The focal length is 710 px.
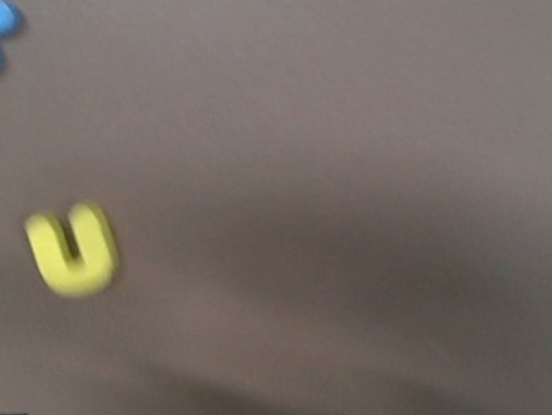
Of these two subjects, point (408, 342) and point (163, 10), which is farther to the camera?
point (408, 342)

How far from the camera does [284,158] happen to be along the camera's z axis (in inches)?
8.50

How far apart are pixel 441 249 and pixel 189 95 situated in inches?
3.55

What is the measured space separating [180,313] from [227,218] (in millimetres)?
35

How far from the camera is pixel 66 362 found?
0.23m

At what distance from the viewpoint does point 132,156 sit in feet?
0.71

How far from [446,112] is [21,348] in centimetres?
15.4

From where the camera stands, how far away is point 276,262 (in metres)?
0.22

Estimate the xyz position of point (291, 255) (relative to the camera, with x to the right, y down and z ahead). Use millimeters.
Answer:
(4, 15, 222)

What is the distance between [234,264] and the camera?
0.22 metres

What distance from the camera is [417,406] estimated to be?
232mm

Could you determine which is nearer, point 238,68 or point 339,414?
point 238,68

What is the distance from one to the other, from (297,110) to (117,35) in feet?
0.19

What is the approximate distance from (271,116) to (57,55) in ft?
0.22

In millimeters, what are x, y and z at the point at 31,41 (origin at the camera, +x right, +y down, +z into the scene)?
(-74, -50, 208)

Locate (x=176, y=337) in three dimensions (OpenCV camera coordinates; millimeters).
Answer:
(-32, 42, 227)

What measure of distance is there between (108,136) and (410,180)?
9.3 centimetres

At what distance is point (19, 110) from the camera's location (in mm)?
212

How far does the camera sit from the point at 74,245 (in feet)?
0.72

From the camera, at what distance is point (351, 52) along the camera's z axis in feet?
0.69
